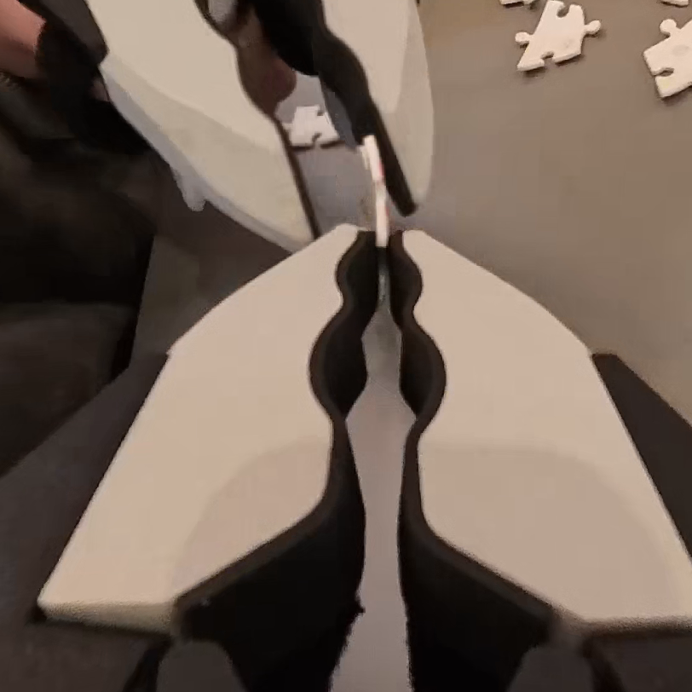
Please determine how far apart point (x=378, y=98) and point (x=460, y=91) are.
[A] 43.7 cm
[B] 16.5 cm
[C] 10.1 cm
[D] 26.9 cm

[B] 16.5 cm

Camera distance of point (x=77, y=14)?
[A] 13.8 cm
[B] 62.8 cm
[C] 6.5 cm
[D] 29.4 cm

[A] 13.8 cm

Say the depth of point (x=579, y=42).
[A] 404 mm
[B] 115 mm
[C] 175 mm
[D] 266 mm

[D] 266 mm

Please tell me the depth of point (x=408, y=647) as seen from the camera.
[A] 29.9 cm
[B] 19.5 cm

[B] 19.5 cm

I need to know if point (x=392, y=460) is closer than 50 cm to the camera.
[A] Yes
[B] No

[A] Yes

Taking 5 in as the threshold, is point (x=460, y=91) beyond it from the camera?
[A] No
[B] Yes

[B] Yes

